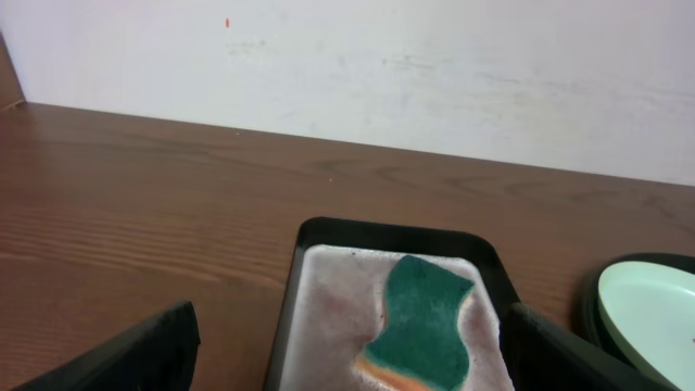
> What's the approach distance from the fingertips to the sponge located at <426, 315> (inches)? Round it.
5 in forward.
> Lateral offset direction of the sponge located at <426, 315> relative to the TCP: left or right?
Right, as far as I can tell.
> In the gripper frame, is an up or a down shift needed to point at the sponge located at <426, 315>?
Shift down.
